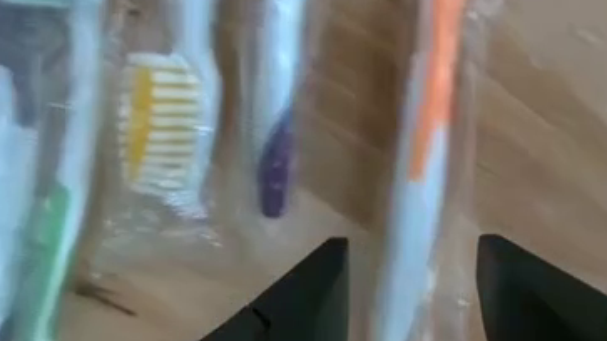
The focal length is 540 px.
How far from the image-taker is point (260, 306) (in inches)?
2.95

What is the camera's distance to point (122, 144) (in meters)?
0.119

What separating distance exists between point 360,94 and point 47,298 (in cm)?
8.9

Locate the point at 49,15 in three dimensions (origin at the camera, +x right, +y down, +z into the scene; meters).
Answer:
(-0.049, -0.030, 0.111)

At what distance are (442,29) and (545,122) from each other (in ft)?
0.096

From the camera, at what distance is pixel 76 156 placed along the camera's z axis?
12.1 cm

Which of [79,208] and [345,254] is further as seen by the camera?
[79,208]

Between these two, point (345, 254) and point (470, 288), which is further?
point (470, 288)

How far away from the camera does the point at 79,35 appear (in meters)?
0.112

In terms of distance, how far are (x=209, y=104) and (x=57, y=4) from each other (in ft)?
0.112

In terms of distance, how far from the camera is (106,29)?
112 millimetres

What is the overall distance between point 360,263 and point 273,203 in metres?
0.024

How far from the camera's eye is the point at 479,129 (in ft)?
0.357

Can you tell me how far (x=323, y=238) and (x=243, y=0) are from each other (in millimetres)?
53

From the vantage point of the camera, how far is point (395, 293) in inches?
4.82

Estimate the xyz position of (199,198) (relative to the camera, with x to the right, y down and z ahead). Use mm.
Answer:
(-22, 6, 121)

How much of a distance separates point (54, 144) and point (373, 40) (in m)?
0.070

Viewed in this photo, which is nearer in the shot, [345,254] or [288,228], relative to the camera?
[345,254]

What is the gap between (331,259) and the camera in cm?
9.2

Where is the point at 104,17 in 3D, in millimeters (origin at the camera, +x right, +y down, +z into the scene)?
(-39, -30, 111)

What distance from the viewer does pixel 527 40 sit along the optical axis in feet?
0.336
